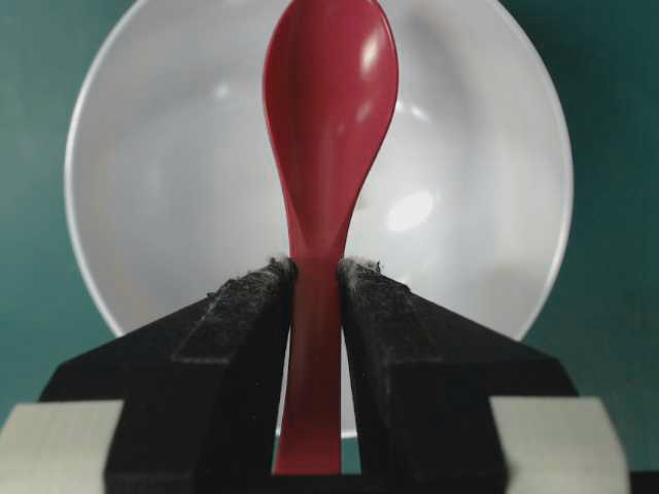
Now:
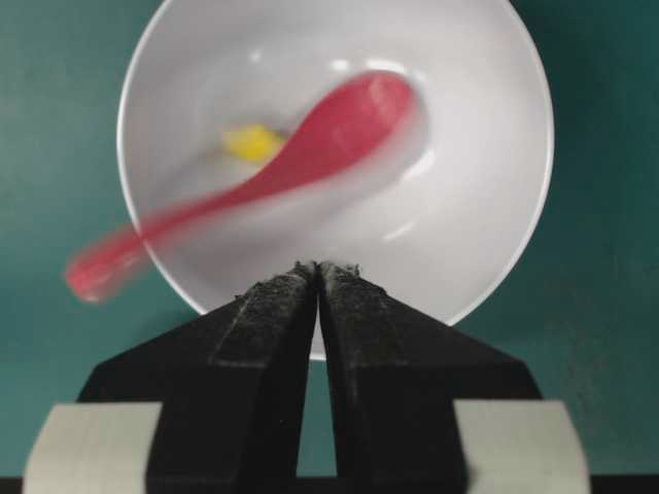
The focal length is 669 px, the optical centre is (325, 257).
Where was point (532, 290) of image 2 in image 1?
[541, 343]
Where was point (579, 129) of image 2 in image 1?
[591, 164]
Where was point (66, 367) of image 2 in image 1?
hidden
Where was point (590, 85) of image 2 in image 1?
[603, 116]
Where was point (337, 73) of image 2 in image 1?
hidden
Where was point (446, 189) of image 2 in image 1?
[443, 237]
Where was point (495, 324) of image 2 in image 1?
hidden
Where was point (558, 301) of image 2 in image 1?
[569, 355]
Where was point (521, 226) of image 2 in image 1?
[530, 288]
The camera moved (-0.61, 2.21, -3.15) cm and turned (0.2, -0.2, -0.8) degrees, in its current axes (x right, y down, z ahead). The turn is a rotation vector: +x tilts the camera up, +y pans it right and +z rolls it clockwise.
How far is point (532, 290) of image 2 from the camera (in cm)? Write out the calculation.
In image 1: (541, 343)
Lens distortion: small
Corrected for the turn = (541, 343) rotated by (-0.2, 0.2, 0.8) degrees = (542, 349)
Parallax in y = 349 - 290 = 59 px
Pixels from centre = 349 - 257 = 92 px
Depth = (focal length * move down - pixels from centre * move ahead) / parallax = (669 * 2.21 - 92 * (-3.15)) / 59 = (1478.49 - (-289.8)) / 59 = 1768.29 / 59 = 30.0 cm
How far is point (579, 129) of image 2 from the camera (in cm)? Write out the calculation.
In image 1: (591, 164)
Lens distortion: small
Corrected for the turn = (591, 164) rotated by (-0.2, 0.2, 0.8) degrees = (595, 170)
Parallax in y = 170 - 129 = 41 px
Pixels from centre = 170 - 257 = -87 px
Depth = (focal length * move down - pixels from centre * move ahead) / parallax = (669 * 2.21 - (-87) * (-3.15)) / 41 = (1478.49 - 274.05) / 41 = 1204.44 / 41 = 29.4 cm
